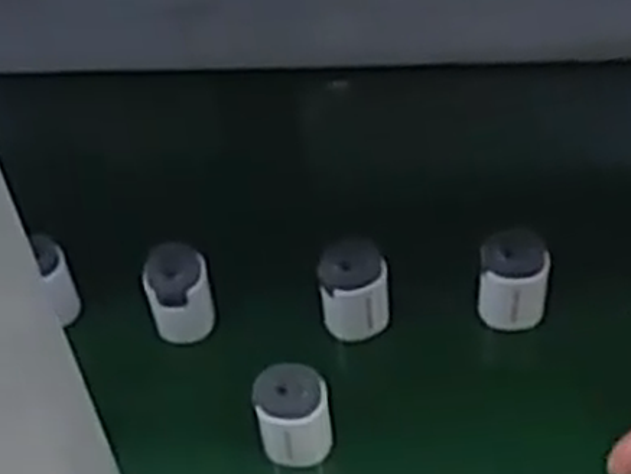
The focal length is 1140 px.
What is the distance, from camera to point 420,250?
0.684 metres

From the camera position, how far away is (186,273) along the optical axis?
20.71 inches

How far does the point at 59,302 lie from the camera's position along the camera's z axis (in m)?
0.546

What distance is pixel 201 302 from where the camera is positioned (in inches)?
21.07

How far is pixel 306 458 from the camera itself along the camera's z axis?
49.4 centimetres

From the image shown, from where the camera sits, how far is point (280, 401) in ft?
1.547

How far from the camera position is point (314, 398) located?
478 millimetres
